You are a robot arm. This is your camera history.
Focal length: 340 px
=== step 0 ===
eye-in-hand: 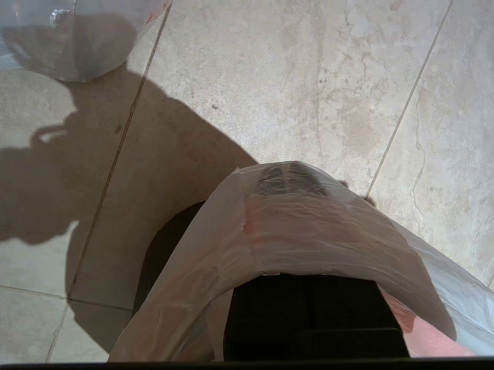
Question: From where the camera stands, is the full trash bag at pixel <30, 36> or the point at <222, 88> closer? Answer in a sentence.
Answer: It's the full trash bag at pixel <30, 36>.

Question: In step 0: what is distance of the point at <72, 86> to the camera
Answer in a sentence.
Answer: It's 13.2 inches away.

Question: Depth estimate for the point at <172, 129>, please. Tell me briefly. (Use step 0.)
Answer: Around 14.5 inches.

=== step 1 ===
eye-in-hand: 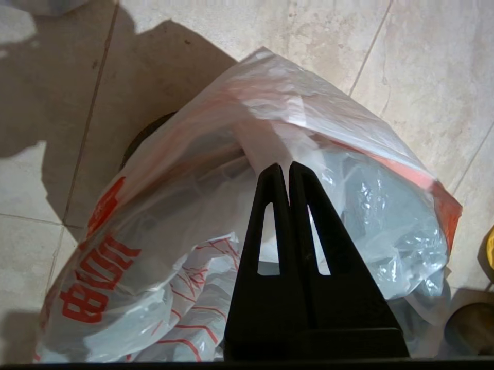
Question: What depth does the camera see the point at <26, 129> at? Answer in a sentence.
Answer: Its depth is about 14.6 inches.

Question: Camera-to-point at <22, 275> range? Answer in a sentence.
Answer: The point at <22, 275> sits about 16.7 inches away.

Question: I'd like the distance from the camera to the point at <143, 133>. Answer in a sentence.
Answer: I'd estimate 16.3 inches.

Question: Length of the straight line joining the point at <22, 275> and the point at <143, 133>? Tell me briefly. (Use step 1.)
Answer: Around 9.2 inches, point to point.

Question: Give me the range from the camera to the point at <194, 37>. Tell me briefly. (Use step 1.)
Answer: Roughly 15.3 inches from the viewpoint.

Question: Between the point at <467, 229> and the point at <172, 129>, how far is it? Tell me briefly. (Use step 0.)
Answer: Around 18.6 inches.

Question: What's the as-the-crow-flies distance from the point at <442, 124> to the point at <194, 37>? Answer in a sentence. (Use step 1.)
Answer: I get 16.7 inches.

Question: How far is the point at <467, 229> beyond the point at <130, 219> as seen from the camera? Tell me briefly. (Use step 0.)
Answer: By about 5.8 inches.

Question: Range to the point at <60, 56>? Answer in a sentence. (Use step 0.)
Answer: The point at <60, 56> sits about 10.5 inches away.

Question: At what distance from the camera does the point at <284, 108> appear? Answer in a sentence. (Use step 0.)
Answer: The camera is 15.6 inches from the point at <284, 108>.

